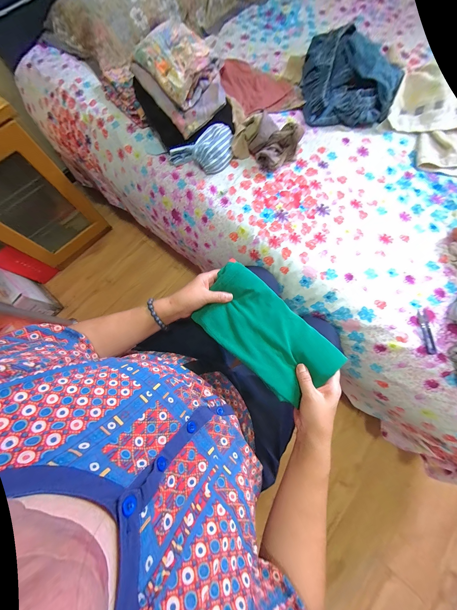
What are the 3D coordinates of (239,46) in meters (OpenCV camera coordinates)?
(0.037, -0.871, 0.672)

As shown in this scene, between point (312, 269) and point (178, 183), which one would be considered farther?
point (178, 183)

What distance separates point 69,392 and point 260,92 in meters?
0.892

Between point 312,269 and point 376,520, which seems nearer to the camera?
point 312,269

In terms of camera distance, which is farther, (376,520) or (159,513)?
(376,520)

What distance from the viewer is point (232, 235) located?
57.8 cm

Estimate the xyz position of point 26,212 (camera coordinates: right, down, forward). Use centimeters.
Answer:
(-79.8, -36.8, 78.9)

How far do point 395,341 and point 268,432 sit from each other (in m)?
0.359

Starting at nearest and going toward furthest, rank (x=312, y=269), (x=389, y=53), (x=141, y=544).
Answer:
(x=141, y=544) → (x=312, y=269) → (x=389, y=53)

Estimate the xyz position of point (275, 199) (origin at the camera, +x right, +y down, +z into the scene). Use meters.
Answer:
(0.132, -0.294, 0.555)

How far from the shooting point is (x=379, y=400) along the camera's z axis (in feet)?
1.858

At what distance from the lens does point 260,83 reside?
61.7 cm

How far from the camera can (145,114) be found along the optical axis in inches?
23.30

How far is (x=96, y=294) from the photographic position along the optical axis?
1.027m

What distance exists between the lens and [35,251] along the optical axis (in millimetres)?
939

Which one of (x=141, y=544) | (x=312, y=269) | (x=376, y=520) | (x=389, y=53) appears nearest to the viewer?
(x=141, y=544)

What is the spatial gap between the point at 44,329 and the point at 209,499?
34.0cm

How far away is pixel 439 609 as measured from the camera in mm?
695

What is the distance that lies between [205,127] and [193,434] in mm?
722

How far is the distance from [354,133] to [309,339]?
0.643 m

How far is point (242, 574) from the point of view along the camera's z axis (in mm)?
195

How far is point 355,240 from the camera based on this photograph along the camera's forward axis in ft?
1.704

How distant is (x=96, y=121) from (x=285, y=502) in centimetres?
112.1
